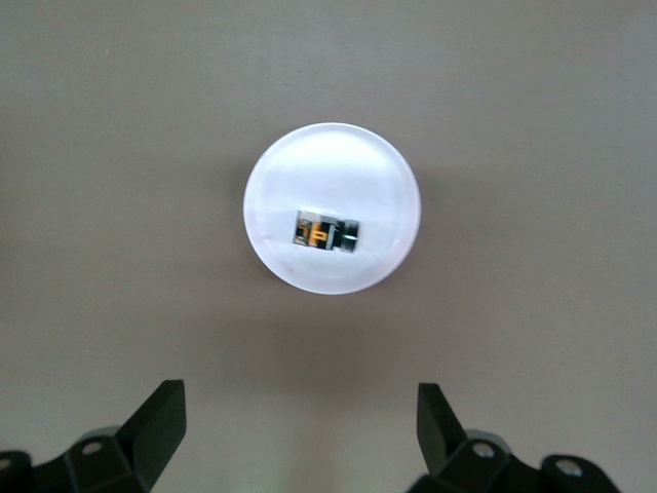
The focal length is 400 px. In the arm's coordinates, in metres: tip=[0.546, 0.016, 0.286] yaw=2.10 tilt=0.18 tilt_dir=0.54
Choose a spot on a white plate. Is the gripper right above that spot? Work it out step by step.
White plate: pixel (336, 169)
Where the gripper would land: (317, 234)
Offset right in the image ≈ 0.021 m
Offset up in the image ≈ 0.061 m
Image right, in the arm's axes = (cos(yaw), sin(yaw)) = (cos(2.10), sin(2.10)) = (-0.505, 0.863)
Image up, in the arm's axes = (-sin(yaw), cos(yaw)) = (-0.863, -0.505)
Move = offset right * image right + offset up * image up = 0.021 * (-0.505, 0.863) + 0.061 * (-0.863, -0.505) = (-0.063, -0.013) m
New position = tip + move = (0.546, 0.016) + (-0.063, -0.013) = (0.483, 0.003) m
Distance to move = sqrt((-0.063)^2 + (-0.013)^2) = 0.064 m
Lined up (within 0.02 m)? 0.064 >= 0.02, so no
